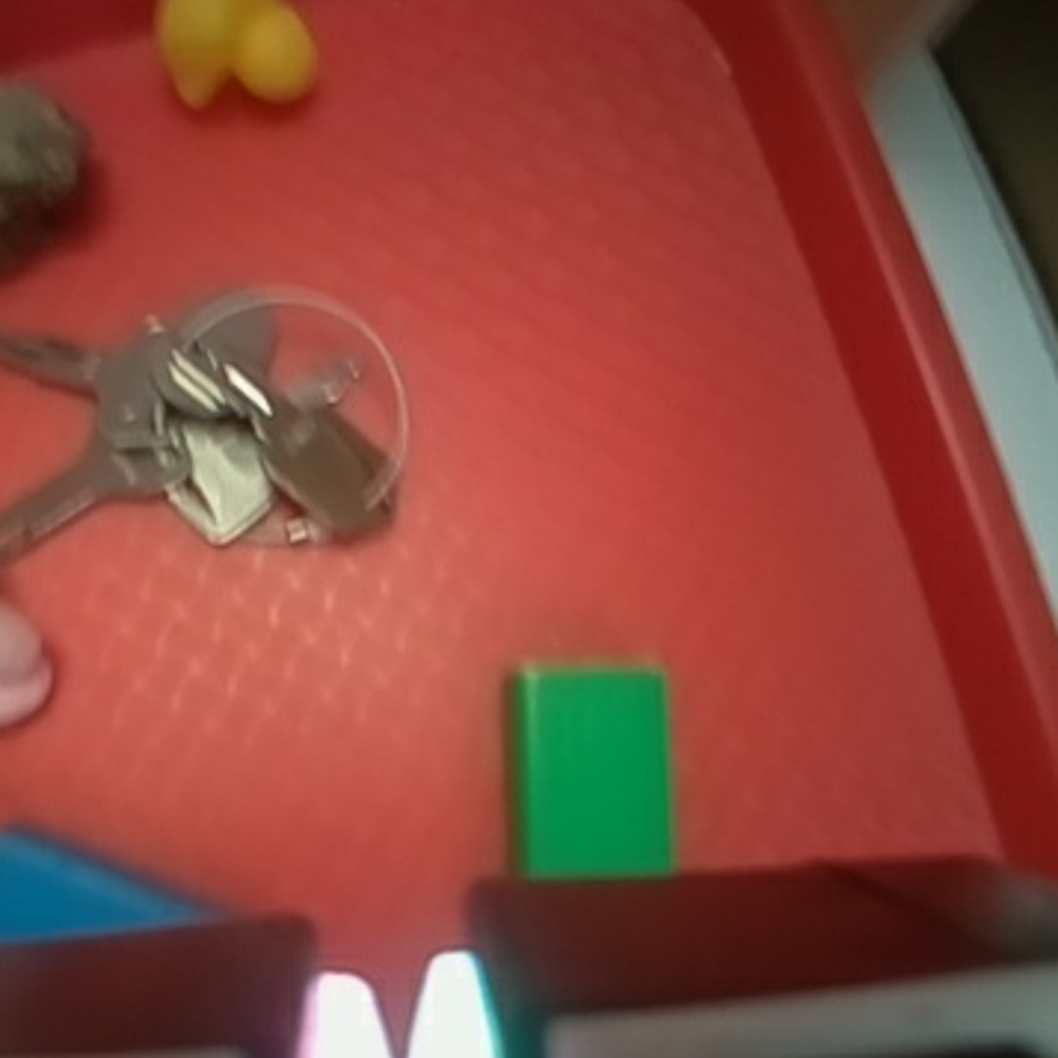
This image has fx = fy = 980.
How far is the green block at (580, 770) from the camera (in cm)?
18.7
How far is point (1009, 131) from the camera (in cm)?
21.4
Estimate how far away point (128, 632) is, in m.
0.190
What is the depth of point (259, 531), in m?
0.194
